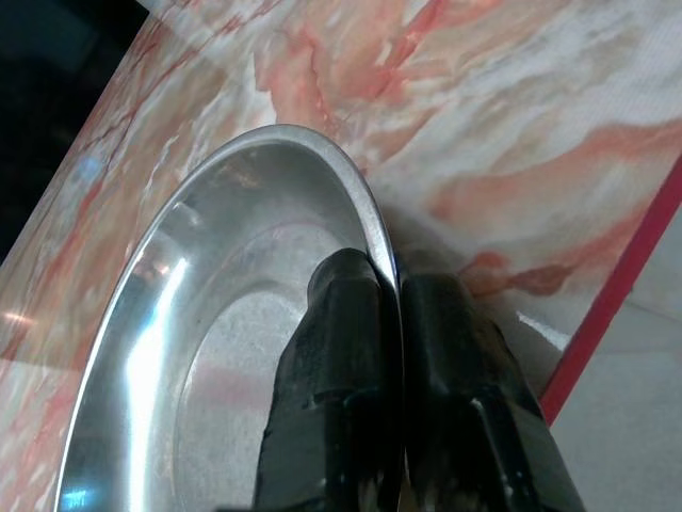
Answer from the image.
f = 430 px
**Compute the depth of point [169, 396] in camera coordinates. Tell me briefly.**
Its depth is about 194 millimetres.

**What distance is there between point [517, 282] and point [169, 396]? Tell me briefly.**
Estimated: 161 millimetres.

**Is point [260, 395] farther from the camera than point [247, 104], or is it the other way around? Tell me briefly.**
Farther: point [247, 104]

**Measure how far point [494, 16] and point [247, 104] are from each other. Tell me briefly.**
roughly 183 millimetres

